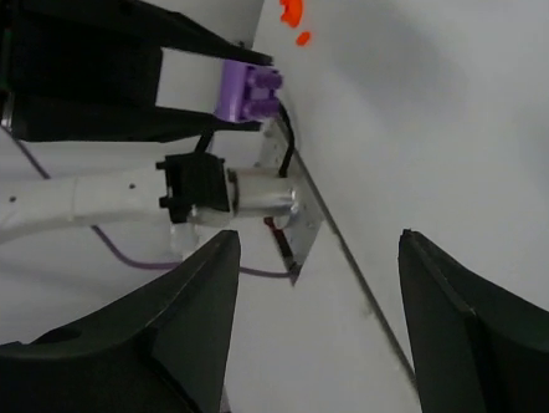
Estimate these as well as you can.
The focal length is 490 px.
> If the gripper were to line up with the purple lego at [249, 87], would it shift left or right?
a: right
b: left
b: left
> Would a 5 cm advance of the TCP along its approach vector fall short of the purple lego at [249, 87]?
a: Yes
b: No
a: Yes
